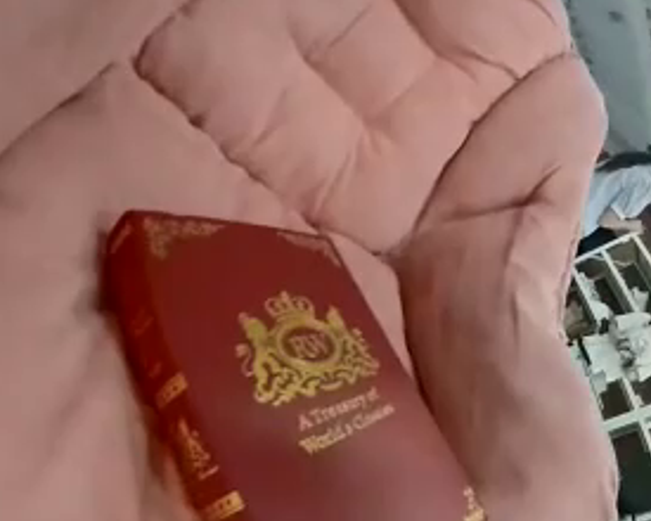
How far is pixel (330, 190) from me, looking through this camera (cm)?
42.2 centimetres
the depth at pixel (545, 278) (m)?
0.361 metres
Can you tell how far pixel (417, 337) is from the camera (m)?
0.362 metres
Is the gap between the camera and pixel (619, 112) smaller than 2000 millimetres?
no
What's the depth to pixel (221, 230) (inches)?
9.0 inches
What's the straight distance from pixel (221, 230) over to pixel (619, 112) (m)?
5.269 metres
